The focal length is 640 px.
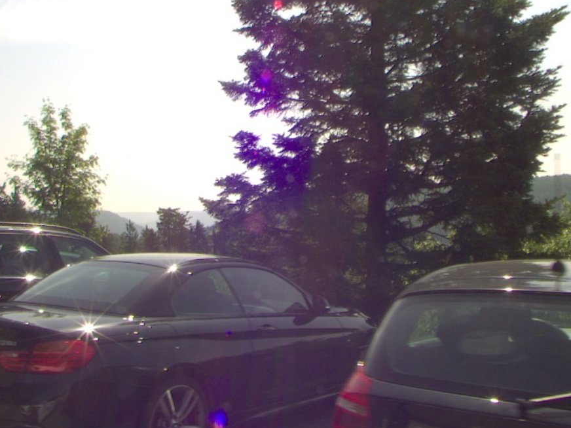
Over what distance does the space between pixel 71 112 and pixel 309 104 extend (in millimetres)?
5398

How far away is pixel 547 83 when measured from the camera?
10841mm

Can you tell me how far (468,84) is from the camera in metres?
12.0

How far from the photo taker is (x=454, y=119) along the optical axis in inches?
456

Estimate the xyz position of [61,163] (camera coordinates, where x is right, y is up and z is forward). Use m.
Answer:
(-4.87, 1.07, 13.70)

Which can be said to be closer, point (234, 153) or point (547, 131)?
point (547, 131)

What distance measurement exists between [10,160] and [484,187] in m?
10.1

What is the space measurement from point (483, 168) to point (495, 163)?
1578 millimetres

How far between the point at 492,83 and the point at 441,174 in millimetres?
2020

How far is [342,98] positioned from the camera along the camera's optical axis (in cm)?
1266

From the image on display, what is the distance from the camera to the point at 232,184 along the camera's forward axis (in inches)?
453

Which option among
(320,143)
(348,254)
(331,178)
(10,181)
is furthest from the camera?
(10,181)

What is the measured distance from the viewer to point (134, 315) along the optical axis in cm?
396

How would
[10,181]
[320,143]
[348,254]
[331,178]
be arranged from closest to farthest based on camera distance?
[331,178]
[348,254]
[320,143]
[10,181]

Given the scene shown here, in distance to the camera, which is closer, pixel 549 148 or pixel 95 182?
pixel 549 148

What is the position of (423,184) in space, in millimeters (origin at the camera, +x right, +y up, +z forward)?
(2273, 466, 10922)

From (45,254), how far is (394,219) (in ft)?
19.7

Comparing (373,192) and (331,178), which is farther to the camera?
(373,192)

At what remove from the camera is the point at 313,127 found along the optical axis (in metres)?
12.6

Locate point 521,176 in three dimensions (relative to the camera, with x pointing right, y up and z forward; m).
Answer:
(3.45, 0.53, 9.79)

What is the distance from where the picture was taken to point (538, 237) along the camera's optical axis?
11179mm

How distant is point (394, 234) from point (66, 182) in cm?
729

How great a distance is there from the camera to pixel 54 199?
47.7 ft
